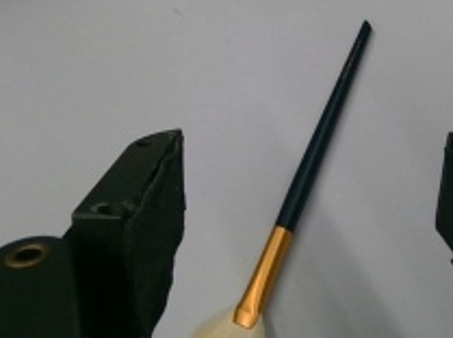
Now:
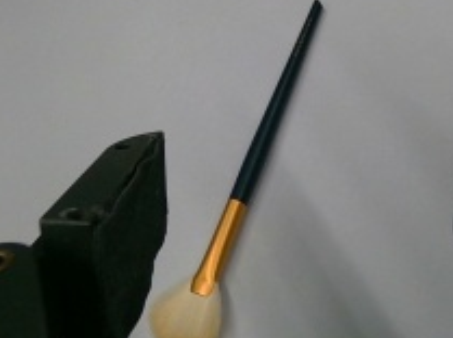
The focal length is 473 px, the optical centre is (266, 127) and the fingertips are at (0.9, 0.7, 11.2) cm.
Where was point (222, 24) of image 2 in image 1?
[267, 43]
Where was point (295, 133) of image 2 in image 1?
[342, 159]
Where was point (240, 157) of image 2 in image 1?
[287, 182]
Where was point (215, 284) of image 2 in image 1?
[259, 317]
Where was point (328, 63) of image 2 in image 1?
[377, 88]
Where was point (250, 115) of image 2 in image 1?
[296, 138]
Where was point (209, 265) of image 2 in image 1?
[252, 295]
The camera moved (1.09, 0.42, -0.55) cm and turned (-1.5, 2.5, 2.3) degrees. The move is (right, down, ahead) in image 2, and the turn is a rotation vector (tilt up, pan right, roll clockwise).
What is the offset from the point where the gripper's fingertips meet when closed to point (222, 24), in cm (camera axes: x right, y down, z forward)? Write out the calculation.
In image 1: (267, 43)
Lens distortion: small
Without the rotation = (267, 43) rotated by (1.5, -2.5, -2.3) degrees = (243, 31)
Disparity in x = 243 - 222 = 21 px
Pixels from centre = 243 - 266 = -23 px
Depth = (focal length · move right - pixels from centre · move ahead) / disparity = (473 · 1.09 - (-23) · (-0.55)) / 21 = (515.57 - 12.65) / 21 = 502.92 / 21 = 23.9 cm
Right of the camera = (x - centre x) · depth / focal length = (222 - 266) · 23.9 / 473 = -2.2 cm
Down from the camera = (y - centre y) · depth / focal length = (24 - 127) · 23.9 / 473 = -5.2 cm
Offset = (right, down, depth) - fingertips = (-2.2, -5.2, 23.9) - (0.9, 0.7, 11.2) = (-3.1, -5.9, 12.7) cm
Is that point where the fingertips would close? no
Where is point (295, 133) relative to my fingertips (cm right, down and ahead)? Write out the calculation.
In image 1: (342, 159)
Lens distortion: small
Without the rotation = (342, 159) rotated by (1.5, -2.5, -2.3) degrees = (322, 144)
Disparity in x = 322 - 295 = 27 px
Pixels from centre = 322 - 266 = 56 px
Depth = (focal length · move right - pixels from centre · move ahead) / disparity = (473 · 1.09 - 56 · (-0.55)) / 27 = (515.57 - (-30.8)) / 27 = 546.37 / 27 = 20.2 cm
Right of the camera = (x - centre x) · depth / focal length = (295 - 266) · 20.2 / 473 = 1.2 cm
Down from the camera = (y - centre y) · depth / focal length = (133 - 127) · 20.2 / 473 = 0.3 cm
Offset = (right, down, depth) - fingertips = (1.2, 0.3, 20.2) - (0.9, 0.7, 11.2) = (0.3, -0.4, 9.0) cm
Is that point where the fingertips would close? no
